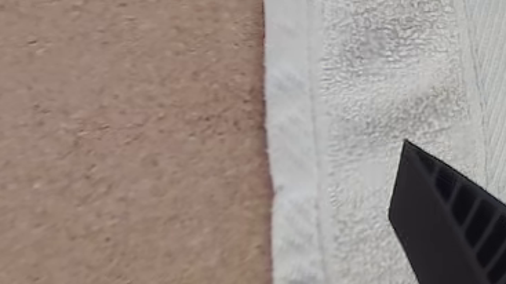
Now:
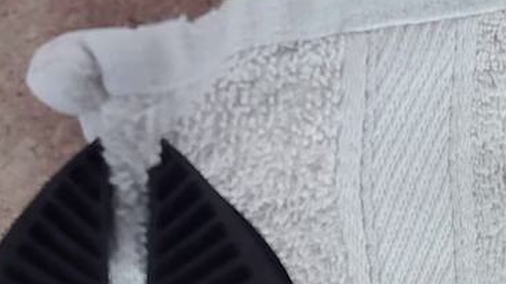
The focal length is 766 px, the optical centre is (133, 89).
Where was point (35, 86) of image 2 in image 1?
out of view
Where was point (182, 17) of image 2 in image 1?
out of view
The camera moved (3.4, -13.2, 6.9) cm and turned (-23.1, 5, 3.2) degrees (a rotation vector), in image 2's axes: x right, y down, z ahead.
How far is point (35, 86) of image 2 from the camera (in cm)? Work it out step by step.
In image 1: out of view, so can't triangulate
Estimated depth: about 11.8 cm
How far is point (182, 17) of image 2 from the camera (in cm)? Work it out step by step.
In image 1: out of view, so can't triangulate
Estimated depth: about 11.8 cm
